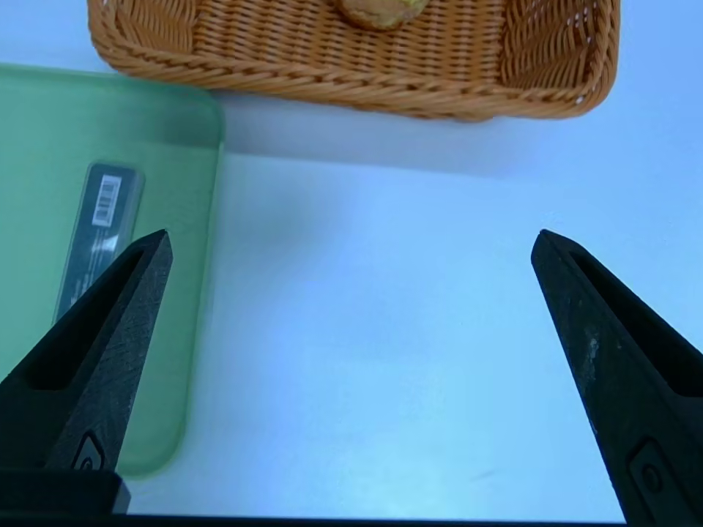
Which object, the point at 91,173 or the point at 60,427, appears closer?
the point at 60,427

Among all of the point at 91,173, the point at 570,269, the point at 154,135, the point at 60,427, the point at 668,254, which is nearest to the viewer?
the point at 60,427

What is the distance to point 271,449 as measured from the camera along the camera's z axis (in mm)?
309

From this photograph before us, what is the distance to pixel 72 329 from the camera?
0.08 m

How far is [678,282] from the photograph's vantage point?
1.177 feet

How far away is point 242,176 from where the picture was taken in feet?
1.10

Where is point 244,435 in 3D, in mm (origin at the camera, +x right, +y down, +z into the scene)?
(-72, 114, 308)

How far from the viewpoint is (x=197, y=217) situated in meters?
0.32

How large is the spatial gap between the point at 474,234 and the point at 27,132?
1.078ft

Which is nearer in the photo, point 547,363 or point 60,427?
point 60,427

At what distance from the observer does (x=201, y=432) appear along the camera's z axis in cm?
30.5

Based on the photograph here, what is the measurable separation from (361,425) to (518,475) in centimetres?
11.0

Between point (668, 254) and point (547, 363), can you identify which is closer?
point (547, 363)

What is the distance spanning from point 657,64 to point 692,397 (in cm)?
40.0

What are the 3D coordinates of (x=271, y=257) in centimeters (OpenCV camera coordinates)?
(-5.7, -0.4, 32.8)

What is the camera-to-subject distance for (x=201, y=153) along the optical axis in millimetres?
332

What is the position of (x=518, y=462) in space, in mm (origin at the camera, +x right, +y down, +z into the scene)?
(110, 133, 326)

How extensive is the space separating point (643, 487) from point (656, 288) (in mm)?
325

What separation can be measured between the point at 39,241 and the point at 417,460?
0.30m

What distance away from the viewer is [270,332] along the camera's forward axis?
0.32 meters

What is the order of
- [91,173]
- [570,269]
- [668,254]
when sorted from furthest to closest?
[668,254], [91,173], [570,269]

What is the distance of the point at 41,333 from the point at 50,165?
0.387 ft

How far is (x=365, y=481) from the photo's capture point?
31.3 cm
